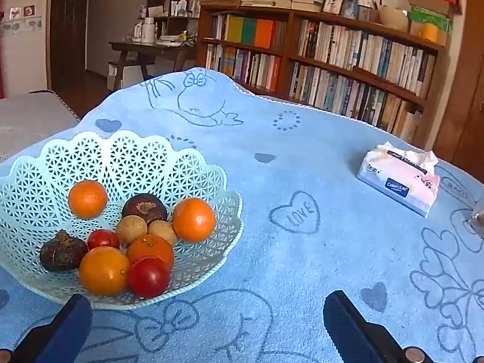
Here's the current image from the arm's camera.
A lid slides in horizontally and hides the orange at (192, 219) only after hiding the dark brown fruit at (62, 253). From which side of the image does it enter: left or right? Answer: left
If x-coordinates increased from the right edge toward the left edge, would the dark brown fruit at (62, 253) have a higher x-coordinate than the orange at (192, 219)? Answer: yes
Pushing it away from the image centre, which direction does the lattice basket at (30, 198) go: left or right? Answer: left
